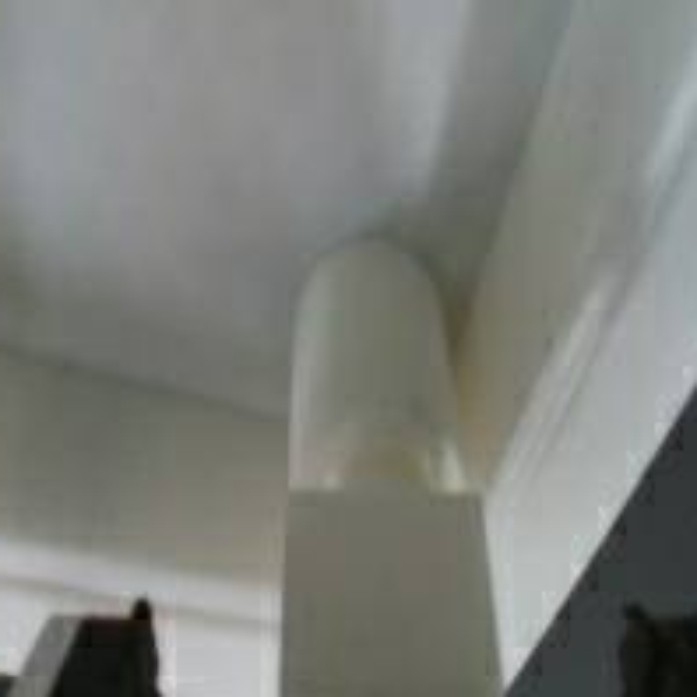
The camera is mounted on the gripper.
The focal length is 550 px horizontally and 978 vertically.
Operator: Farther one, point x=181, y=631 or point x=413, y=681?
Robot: point x=181, y=631
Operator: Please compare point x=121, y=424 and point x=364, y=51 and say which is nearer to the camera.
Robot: point x=364, y=51
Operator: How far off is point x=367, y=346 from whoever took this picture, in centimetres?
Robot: ~10.0cm
